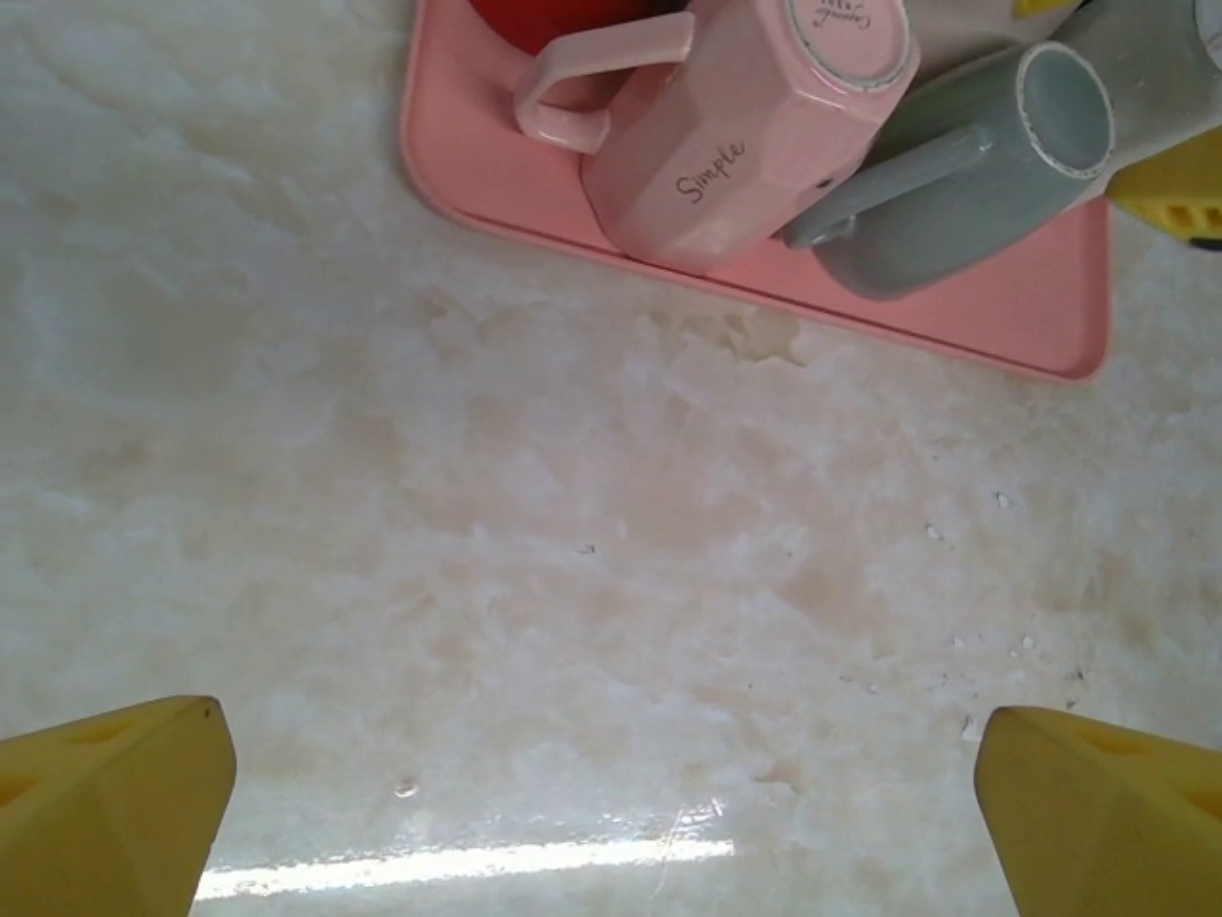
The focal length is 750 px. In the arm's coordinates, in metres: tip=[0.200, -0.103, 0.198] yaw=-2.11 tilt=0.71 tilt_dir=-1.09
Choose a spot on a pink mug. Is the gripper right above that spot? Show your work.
Pink mug: pixel (736, 132)
Spot straight below the gripper: (385, 624)
Gap right in the picture ≈ 0.087 m
Gap up in the picture ≈ 0.155 m
Picture right, in the arm's axes = (cos(yaw), sin(yaw)) = (cos(-2.11), sin(-2.11)) = (-0.513, -0.858)
Picture up, in the arm's axes = (-sin(yaw), cos(yaw)) = (0.858, -0.513)
Move = gap right × picture right + gap up × picture up = 0.087 × (-0.513, -0.858) + 0.155 × (0.858, -0.513) = (0.088, -0.154) m
Goal = tip + move = (0.200, -0.103) + (0.088, -0.154) = (0.288, -0.257) m
Length of the move = √(0.088² + (-0.154)²) = 0.177 m
Lined up (within 0.02 m)? 0.177 ≥ 0.02, so no
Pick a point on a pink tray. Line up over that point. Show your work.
Pink tray: pixel (1012, 297)
Spot straight below the gripper: (385, 624)
Gap right in the picture ≈ 0.315 m
Gap up in the picture ≈ 0.163 m
Picture right, in the arm's axes = (cos(yaw), sin(yaw)) = (cos(-2.11), sin(-2.11)) = (-0.513, -0.858)
Picture up, in the arm's axes = (-sin(yaw), cos(yaw)) = (0.858, -0.513)
Move = gap right × picture right + gap up × picture up = 0.315 × (-0.513, -0.858) + 0.163 × (0.858, -0.513) = (-0.022, -0.354) m
Goal = tip + move = (0.200, -0.103) + (-0.022, -0.354) = (0.178, -0.457) m
Length of the move = √((-0.022)² + (-0.354)²) = 0.355 m
Lined up to begin with (within 0.02 m)? 0.355 ≥ 0.02, so no
